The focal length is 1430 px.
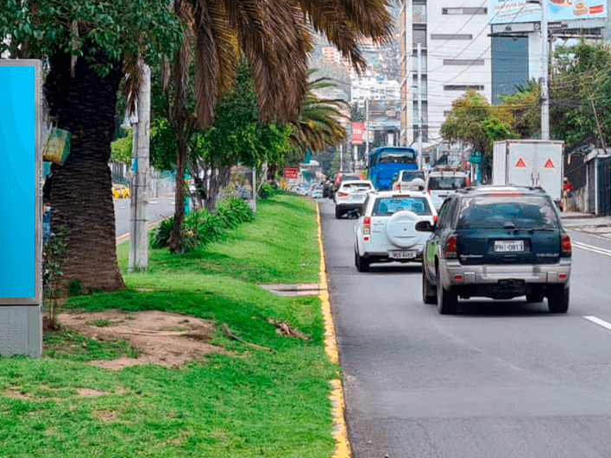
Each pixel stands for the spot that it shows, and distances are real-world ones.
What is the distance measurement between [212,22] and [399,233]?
12.3 m

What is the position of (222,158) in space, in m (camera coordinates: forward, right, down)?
(41.21, -2.40, -2.04)

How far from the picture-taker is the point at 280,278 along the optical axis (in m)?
27.5

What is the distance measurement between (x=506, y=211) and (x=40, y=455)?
41.6 feet

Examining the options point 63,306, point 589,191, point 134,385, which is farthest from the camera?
point 589,191

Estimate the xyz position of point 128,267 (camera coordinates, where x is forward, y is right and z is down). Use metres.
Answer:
(26.45, -3.28, 0.72)

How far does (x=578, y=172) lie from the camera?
247 feet

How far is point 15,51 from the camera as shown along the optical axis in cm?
1677

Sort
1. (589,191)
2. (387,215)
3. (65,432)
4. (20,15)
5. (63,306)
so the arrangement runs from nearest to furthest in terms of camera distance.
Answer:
(65,432)
(20,15)
(63,306)
(387,215)
(589,191)

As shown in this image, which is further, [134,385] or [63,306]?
[63,306]

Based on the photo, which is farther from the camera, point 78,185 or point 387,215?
point 387,215

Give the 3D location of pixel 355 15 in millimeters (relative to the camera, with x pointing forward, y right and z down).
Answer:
(18953, 658, -2835)

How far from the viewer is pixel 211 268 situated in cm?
2690

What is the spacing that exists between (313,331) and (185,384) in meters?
6.23

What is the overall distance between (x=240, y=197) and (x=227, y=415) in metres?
47.1

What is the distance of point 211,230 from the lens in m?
34.2

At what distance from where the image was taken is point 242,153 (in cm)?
3967

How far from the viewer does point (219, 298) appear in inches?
757

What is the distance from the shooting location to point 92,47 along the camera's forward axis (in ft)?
53.5

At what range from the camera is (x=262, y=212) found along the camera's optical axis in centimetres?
5810

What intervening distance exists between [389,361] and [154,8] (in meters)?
4.50

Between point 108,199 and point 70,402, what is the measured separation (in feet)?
25.5

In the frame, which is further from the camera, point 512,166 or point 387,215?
point 512,166
